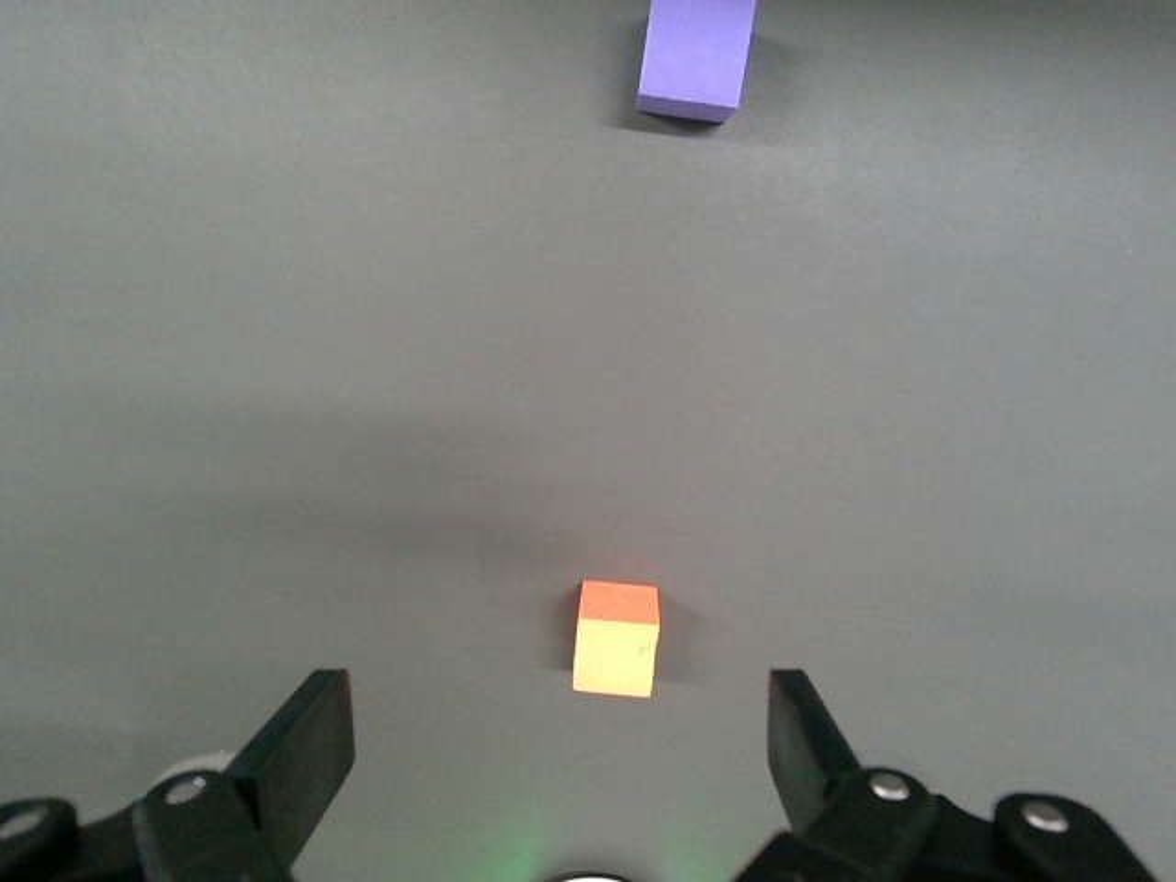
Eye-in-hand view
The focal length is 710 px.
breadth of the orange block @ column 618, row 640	6.0 cm.
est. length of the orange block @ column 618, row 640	8.6 cm.
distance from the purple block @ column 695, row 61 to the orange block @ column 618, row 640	39.0 cm.
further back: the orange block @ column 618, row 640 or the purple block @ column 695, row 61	The orange block.
